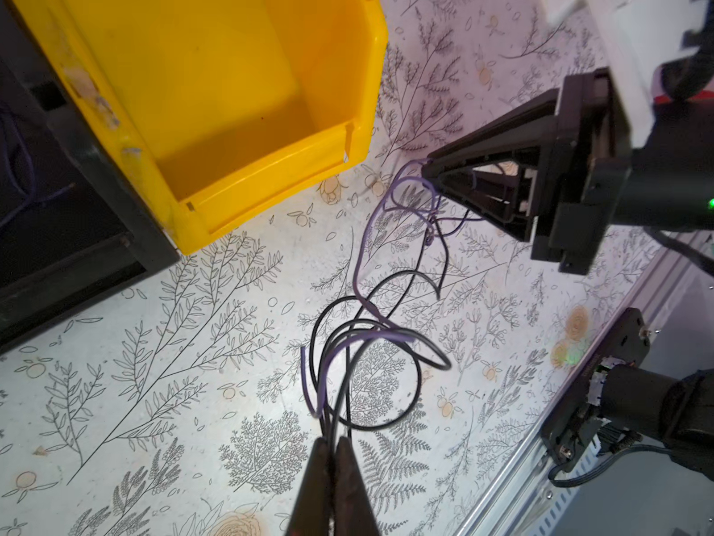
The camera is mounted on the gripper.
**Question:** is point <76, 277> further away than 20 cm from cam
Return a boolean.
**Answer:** False

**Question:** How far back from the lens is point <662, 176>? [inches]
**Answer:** 5.6 in.

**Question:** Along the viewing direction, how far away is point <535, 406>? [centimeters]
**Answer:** 32.5 cm.

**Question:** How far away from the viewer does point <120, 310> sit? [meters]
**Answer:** 0.156 m.

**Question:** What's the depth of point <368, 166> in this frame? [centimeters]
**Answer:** 21.9 cm.

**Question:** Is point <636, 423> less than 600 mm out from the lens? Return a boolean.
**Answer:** True

